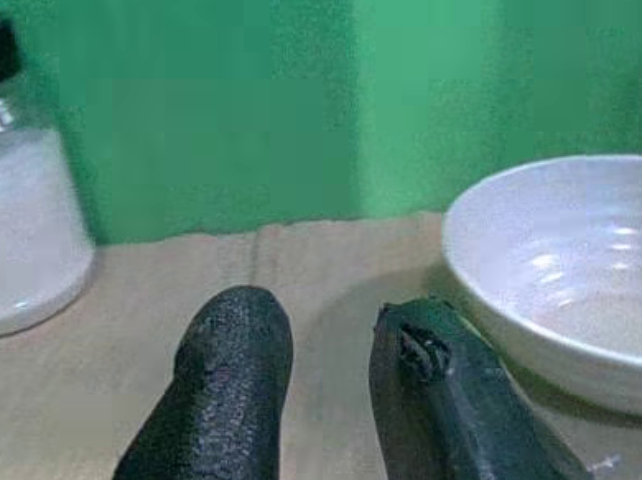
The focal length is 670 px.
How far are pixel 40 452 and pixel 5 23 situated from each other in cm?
21.1

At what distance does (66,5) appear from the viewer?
378 millimetres

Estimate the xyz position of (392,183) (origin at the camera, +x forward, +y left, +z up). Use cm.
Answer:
(44.2, -4.6, 3.6)

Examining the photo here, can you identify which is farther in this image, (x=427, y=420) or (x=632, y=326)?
(x=632, y=326)

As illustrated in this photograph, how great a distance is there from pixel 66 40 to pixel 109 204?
0.106 metres

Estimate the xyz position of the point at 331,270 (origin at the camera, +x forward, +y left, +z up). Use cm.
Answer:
(39.9, -0.6, -1.8)

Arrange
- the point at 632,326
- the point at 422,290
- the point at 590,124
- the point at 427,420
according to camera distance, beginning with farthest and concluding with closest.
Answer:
the point at 590,124 → the point at 422,290 → the point at 632,326 → the point at 427,420

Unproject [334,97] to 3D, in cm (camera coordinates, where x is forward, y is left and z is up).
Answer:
(41.3, -0.8, 8.6)

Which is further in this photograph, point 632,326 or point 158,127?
point 158,127

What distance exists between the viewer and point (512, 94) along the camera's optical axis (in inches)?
16.48

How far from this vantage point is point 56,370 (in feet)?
1.086

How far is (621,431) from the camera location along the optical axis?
271 mm

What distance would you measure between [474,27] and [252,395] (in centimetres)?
36.8

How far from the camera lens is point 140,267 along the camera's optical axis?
417mm

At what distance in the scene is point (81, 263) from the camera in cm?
39.2

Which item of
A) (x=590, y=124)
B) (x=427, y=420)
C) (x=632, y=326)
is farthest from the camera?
(x=590, y=124)

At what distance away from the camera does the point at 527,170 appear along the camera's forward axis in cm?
34.6

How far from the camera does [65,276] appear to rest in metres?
0.377

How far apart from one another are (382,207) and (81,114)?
20.1 centimetres

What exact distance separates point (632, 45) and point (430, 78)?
11.9 centimetres

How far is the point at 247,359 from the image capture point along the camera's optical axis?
0.254ft

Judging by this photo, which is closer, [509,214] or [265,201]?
[509,214]

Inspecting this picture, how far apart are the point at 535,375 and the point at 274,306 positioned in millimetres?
234
